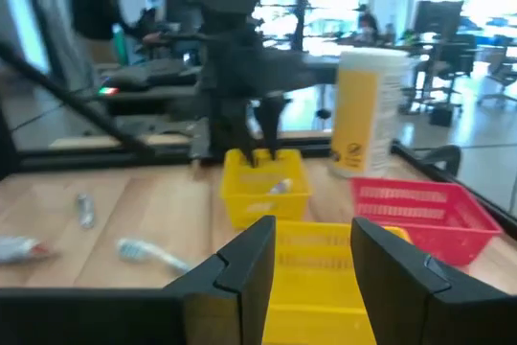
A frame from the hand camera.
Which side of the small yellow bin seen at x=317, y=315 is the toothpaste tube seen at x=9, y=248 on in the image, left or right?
Left.
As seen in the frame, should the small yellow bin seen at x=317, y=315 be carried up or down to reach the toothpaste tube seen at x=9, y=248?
Up.
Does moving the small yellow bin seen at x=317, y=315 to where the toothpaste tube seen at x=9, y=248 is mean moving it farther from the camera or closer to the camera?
Farther.
